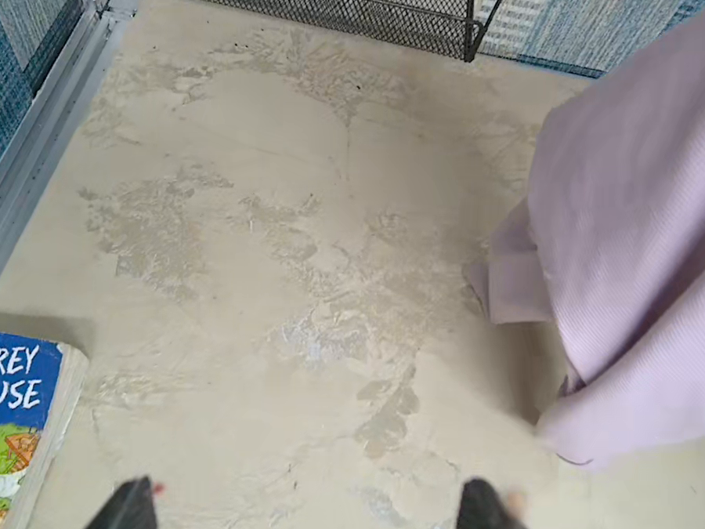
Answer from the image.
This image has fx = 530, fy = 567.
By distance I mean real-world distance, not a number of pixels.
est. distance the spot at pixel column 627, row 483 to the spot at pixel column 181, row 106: 19in.
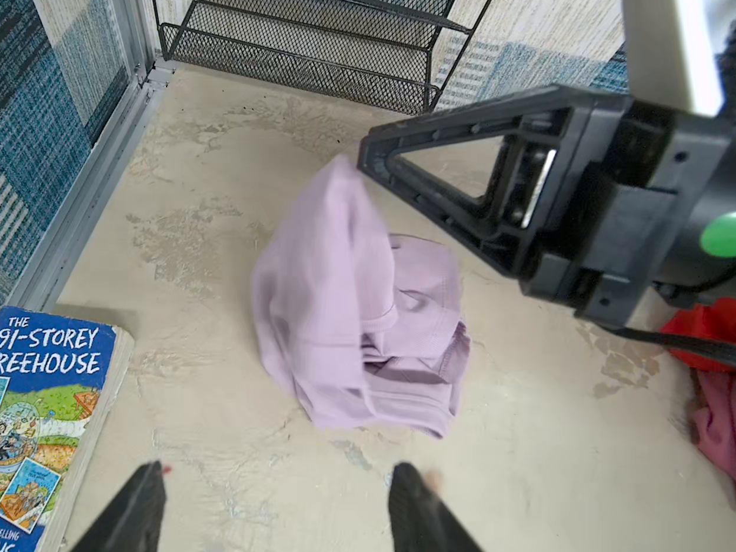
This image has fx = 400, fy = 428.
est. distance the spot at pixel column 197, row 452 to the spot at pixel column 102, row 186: 13in.
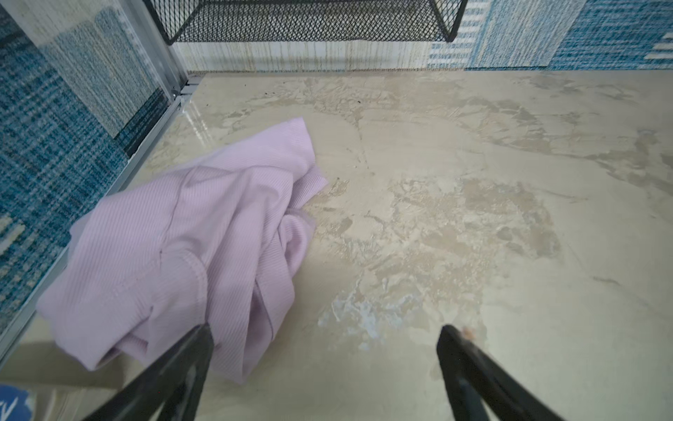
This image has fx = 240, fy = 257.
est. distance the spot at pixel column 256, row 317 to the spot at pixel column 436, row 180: 8in.
